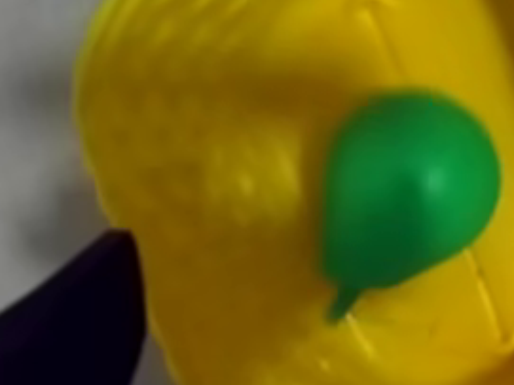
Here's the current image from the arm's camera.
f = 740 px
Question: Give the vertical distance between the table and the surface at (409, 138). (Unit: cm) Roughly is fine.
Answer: 5 cm

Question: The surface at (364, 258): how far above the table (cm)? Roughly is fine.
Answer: 4 cm

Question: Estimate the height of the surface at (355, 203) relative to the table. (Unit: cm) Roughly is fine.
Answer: 5 cm

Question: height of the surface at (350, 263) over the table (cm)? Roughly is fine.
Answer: 4 cm

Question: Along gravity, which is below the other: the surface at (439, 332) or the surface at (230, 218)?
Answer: the surface at (439, 332)

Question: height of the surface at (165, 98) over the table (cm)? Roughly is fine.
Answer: 7 cm

